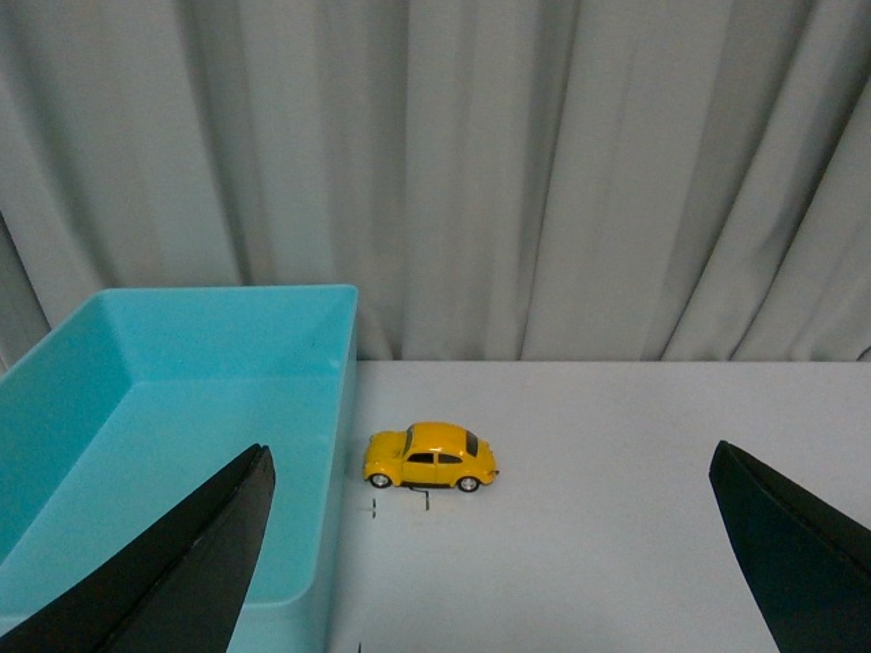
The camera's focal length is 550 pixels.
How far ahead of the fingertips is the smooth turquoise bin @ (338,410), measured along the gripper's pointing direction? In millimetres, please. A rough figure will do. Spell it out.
Two hundred five millimetres.

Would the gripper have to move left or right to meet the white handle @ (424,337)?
Not found.

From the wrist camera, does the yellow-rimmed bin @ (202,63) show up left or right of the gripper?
Not in this picture.

